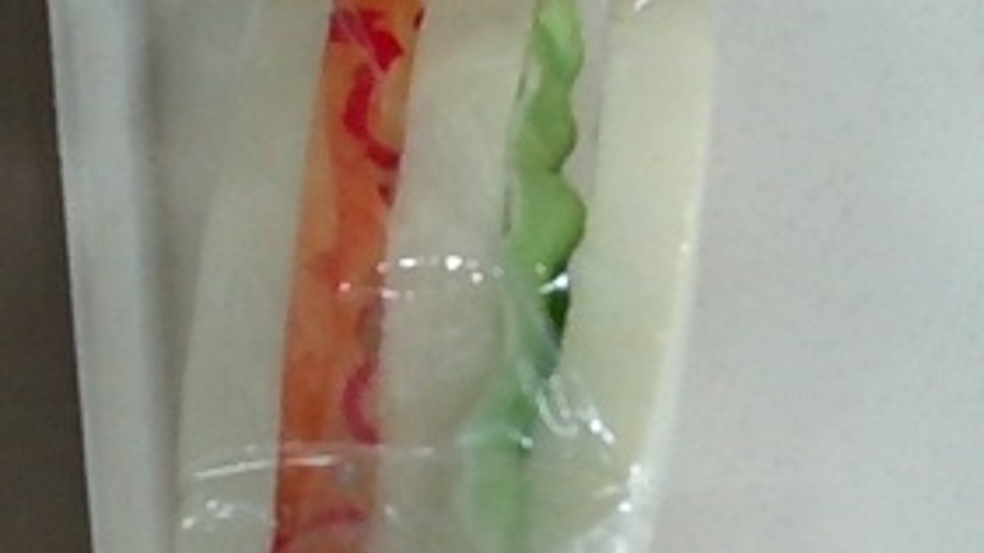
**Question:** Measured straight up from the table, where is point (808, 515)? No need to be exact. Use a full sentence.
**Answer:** Relative to the table, the height of point (808, 515) is 0.00 m.

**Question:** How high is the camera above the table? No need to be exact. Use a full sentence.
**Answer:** The camera is 0.19 m above the table.

